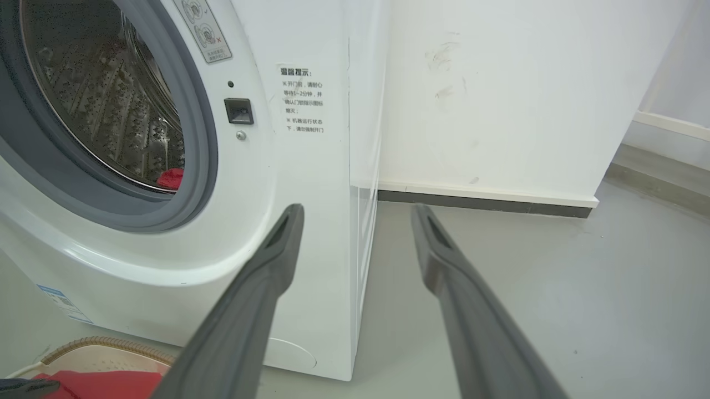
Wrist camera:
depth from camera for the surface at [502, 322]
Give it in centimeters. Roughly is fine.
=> Approx. 6 centimeters
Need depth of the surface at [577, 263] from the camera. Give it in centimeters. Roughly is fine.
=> Approx. 70 centimeters
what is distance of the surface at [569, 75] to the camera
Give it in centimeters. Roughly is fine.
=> Approx. 66 centimeters
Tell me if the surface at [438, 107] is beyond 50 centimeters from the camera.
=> Yes
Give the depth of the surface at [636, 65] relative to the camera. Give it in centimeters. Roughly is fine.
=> Approx. 62 centimeters
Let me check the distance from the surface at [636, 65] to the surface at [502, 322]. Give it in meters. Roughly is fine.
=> Approx. 0.92 meters
